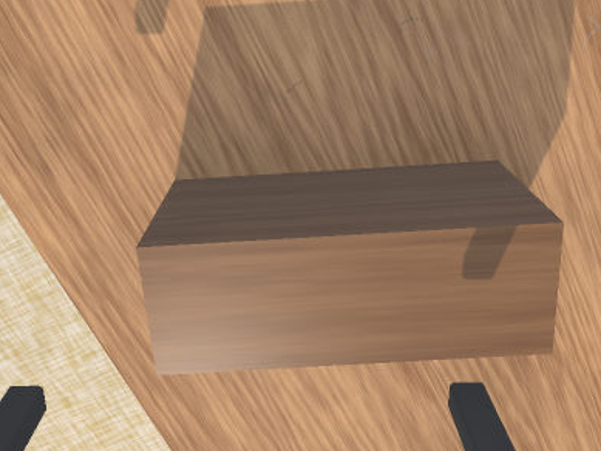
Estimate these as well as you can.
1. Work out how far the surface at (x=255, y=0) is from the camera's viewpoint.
Roughly 21.2 cm from the viewpoint.
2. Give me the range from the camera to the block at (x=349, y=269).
Roughly 18.0 cm.
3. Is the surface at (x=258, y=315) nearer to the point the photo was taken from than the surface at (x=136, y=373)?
Yes.
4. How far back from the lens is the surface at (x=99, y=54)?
Its depth is about 21.8 cm.
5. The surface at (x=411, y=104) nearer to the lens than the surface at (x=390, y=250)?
No.
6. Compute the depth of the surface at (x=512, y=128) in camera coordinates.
The surface at (x=512, y=128) sits about 22.8 cm away.
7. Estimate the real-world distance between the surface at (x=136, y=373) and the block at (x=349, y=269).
I get 12.4 cm.
